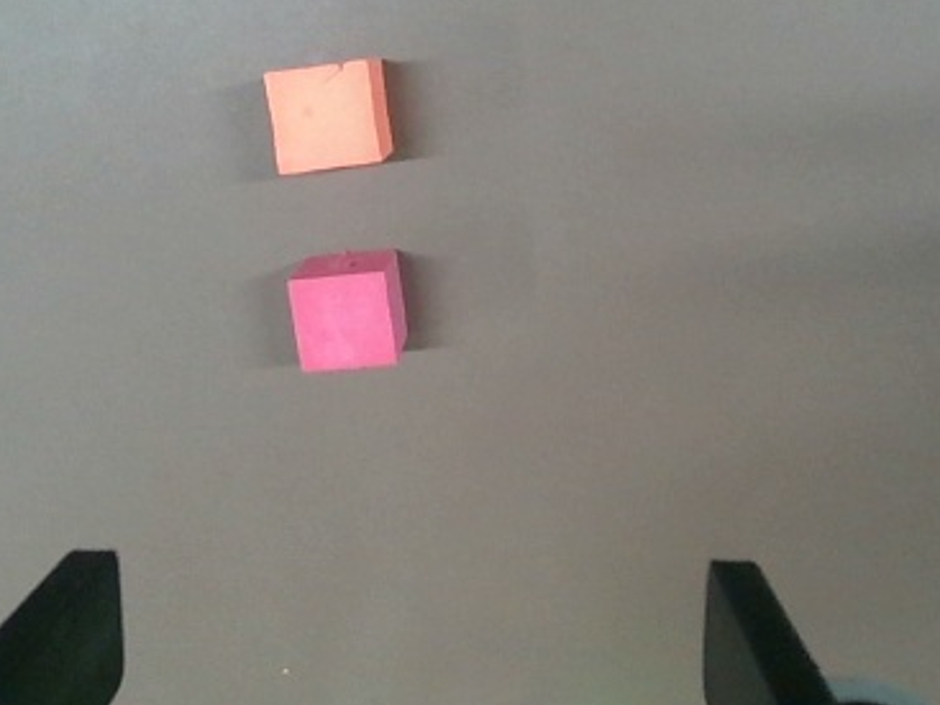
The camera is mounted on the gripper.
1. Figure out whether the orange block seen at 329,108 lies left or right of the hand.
left
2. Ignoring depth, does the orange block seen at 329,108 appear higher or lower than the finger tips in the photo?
higher
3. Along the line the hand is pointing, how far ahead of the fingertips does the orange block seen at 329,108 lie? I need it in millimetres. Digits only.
421
